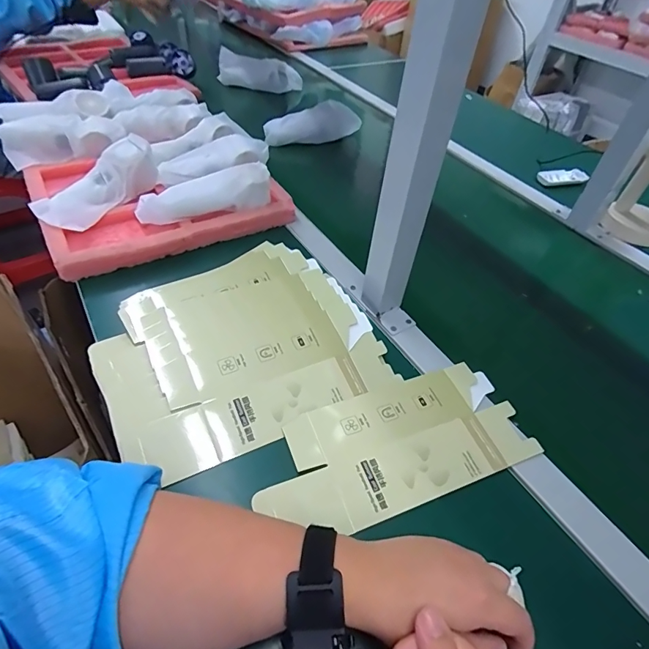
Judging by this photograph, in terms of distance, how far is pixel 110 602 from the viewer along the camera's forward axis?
0.242 m

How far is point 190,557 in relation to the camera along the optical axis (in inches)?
10.49

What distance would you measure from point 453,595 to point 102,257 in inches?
19.99

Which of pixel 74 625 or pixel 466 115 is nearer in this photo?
pixel 74 625

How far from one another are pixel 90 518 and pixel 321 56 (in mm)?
1427

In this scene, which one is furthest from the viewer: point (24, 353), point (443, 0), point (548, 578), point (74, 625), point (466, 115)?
point (466, 115)

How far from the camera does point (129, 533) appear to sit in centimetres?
26.3

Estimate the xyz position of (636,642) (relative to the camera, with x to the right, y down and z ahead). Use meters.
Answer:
(0.230, 0.235, 0.303)

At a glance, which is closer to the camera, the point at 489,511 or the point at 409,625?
the point at 409,625

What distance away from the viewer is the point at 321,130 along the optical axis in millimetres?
849

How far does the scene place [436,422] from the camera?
41.9 cm

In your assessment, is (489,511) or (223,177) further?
(223,177)

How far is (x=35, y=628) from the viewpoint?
0.201 meters

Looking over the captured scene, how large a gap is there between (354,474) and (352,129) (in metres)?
0.749

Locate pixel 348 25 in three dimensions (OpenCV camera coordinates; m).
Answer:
(0.078, -0.985, 1.352)

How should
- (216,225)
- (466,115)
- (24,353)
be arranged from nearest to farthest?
(216,225), (24,353), (466,115)

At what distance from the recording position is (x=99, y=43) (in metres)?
1.031

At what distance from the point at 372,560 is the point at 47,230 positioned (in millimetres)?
540

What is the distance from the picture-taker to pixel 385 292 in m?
0.494

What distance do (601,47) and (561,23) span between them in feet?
0.805

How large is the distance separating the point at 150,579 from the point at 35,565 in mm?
66

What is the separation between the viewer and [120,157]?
22.95 inches

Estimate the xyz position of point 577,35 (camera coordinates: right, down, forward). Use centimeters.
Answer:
(130.2, -148.7, 211.3)
